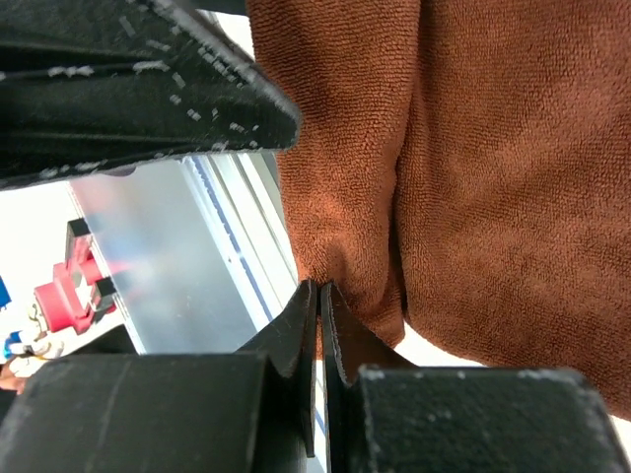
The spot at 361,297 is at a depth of 14.4 cm.
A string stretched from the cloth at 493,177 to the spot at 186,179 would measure 25.4 cm.
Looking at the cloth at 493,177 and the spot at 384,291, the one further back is the spot at 384,291.
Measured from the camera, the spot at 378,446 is 3.1 cm away.
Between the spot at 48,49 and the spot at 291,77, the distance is 6.7 cm.
